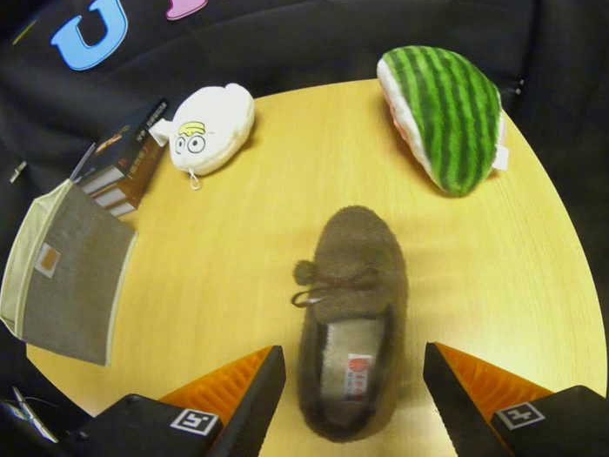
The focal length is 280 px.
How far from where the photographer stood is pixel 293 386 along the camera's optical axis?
244 mm

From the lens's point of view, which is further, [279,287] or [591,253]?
[591,253]

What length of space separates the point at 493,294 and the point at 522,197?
0.151 metres

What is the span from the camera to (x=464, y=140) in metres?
0.259

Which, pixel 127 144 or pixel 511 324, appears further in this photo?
pixel 127 144

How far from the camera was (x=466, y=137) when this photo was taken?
256 mm

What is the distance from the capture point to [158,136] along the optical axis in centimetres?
45.5

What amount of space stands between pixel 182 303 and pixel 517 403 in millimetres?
374

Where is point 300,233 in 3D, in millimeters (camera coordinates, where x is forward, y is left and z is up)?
(346, 5, -7)

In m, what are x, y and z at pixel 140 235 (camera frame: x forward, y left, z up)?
(0.457, 0.300, -0.011)

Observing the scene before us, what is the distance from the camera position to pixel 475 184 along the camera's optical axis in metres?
0.280

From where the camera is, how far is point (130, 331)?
0.350 meters

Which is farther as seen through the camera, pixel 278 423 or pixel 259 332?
pixel 259 332

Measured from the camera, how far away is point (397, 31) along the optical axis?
514mm

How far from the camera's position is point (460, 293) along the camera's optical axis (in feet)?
0.794

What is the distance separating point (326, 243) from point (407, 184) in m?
0.158

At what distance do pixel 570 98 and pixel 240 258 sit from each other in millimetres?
873

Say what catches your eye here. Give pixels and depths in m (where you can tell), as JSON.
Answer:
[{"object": "storage box", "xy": [65, 275]}, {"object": "white plush toy", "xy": [213, 129], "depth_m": 0.417}, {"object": "watermelon plush", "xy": [448, 118], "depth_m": 0.256}, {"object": "brown shoe", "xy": [352, 323], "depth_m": 0.190}, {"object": "round wooden table", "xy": [226, 279], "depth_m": 0.343}]
